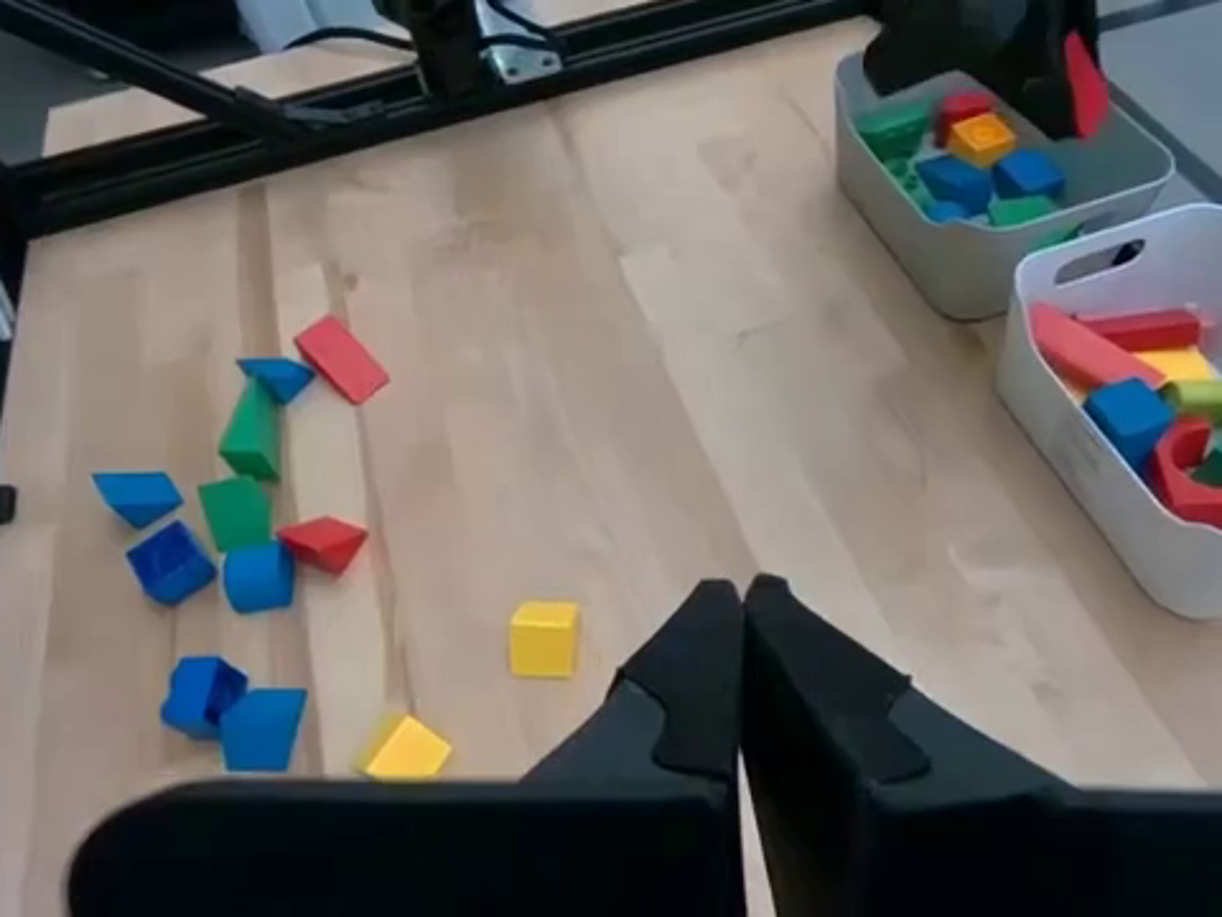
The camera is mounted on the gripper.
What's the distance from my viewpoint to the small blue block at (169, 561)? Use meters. 0.441 meters.
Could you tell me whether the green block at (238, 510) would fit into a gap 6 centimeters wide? Yes.
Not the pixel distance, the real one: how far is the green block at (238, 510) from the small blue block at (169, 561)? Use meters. 0.043 meters.
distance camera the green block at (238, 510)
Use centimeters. 45.8 centimeters.
